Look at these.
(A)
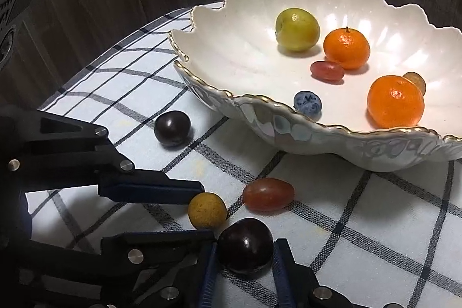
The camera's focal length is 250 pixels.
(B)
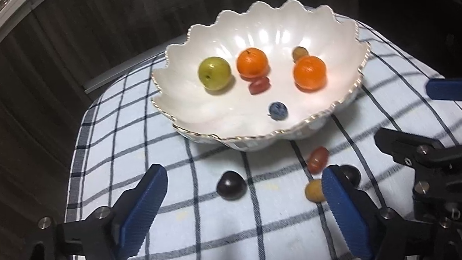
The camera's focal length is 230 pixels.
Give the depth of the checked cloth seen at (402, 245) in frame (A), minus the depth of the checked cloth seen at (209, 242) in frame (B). -6.8 cm
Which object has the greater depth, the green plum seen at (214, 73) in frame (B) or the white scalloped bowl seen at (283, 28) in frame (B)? the white scalloped bowl
